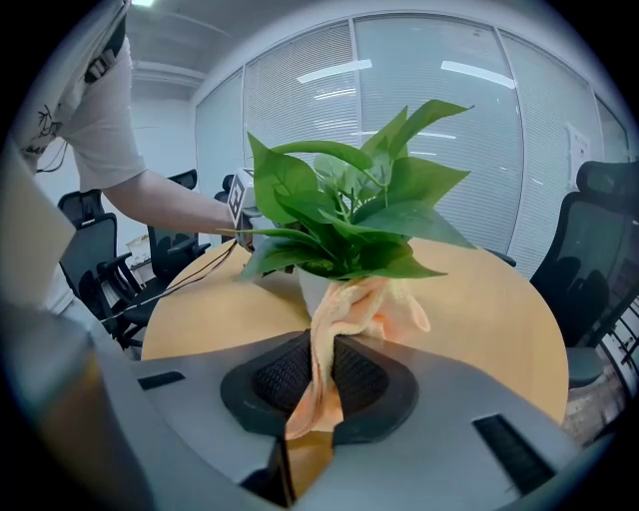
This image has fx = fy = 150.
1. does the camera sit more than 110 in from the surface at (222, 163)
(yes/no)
No
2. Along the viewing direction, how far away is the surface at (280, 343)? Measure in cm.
Approx. 8.0 cm
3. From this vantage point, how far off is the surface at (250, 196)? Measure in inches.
Approx. 7.5 in
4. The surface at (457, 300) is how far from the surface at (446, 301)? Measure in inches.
Approx. 1.0 in
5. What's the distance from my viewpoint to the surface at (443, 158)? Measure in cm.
Approx. 65.7 cm
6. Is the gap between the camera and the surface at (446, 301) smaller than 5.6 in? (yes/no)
No
